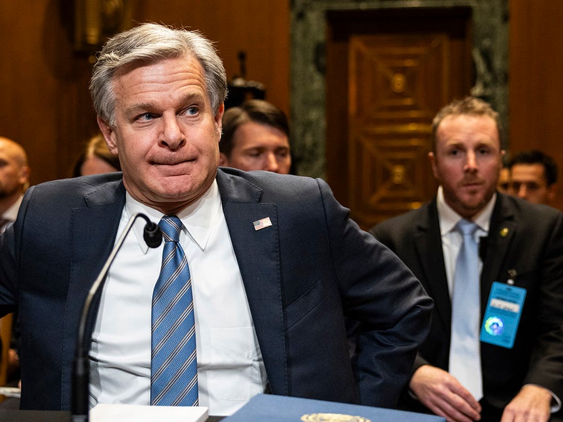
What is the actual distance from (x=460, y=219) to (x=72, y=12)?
18.4 feet

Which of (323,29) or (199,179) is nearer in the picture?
(199,179)

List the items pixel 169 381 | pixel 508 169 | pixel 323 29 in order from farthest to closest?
1. pixel 323 29
2. pixel 508 169
3. pixel 169 381

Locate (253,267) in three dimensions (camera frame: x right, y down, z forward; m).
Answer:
(-0.07, 0.14, 1.91)

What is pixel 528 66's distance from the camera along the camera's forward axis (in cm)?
713

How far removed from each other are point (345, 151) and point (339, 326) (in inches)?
220

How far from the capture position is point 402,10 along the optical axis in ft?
23.5

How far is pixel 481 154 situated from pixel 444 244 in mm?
380

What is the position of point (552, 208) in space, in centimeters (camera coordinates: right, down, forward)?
(102, -1, 294)

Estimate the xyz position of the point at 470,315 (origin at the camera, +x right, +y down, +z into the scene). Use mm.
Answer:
(687, 381, 2845)

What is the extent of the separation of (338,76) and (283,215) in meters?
5.63

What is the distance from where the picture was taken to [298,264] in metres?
1.94

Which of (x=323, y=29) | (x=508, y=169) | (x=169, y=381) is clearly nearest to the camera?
(x=169, y=381)

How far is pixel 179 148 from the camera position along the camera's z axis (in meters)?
1.88

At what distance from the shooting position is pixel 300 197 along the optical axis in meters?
2.01

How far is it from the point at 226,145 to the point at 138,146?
4.75 ft

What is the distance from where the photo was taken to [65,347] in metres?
1.87

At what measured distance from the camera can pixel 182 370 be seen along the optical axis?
1.76 metres

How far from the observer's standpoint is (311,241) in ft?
6.47

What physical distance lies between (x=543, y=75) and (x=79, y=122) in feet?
14.4

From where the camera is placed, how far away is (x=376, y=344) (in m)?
2.02

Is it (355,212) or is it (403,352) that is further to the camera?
(355,212)

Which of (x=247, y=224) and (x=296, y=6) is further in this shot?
(x=296, y=6)
